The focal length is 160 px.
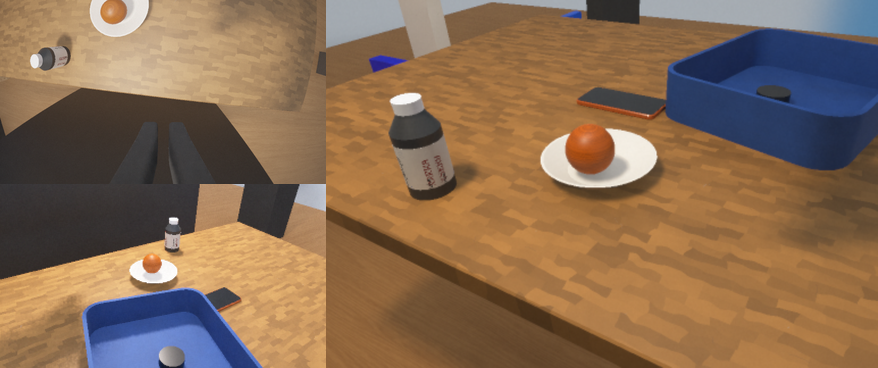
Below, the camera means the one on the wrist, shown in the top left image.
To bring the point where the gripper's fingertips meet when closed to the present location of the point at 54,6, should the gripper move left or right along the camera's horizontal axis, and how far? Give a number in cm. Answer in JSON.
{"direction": "left", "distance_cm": 30.1}

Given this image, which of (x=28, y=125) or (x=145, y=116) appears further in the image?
(x=145, y=116)

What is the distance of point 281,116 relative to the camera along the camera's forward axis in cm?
136.3

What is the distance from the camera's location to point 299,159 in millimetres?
1564

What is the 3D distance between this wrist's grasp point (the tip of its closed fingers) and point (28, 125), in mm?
903

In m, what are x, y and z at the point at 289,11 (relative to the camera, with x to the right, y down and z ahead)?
(0.363, -0.230, 0.306)

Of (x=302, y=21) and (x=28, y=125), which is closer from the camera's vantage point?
(x=302, y=21)

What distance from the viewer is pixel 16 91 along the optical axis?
4.449ft

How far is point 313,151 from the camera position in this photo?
1539 millimetres

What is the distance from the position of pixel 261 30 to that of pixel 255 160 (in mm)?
581

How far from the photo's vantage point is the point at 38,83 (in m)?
1.32

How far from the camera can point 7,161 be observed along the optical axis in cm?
35.4

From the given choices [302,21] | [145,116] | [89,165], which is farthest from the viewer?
[145,116]

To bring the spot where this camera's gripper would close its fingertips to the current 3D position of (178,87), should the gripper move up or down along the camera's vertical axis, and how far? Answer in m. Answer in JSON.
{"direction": "up", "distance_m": 0.042}

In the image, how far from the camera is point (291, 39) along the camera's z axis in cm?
32.9

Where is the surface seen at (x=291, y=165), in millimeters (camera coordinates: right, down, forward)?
(1889, 1066, 1589)

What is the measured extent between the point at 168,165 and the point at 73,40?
533 mm

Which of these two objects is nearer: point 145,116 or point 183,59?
point 183,59

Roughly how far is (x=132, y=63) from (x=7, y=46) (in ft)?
1.62

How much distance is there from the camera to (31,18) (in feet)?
1.07

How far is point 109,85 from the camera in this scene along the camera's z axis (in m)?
0.38

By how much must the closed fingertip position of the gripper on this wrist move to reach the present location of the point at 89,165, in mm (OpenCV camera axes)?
(-271, 239, 392)

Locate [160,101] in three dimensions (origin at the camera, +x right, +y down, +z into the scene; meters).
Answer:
(-0.022, 0.071, 1.248)

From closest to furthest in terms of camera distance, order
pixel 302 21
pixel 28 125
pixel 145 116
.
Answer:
pixel 302 21 < pixel 28 125 < pixel 145 116

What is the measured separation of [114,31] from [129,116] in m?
0.67

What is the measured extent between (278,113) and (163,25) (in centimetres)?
164.1

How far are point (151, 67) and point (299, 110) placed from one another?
0.51 meters
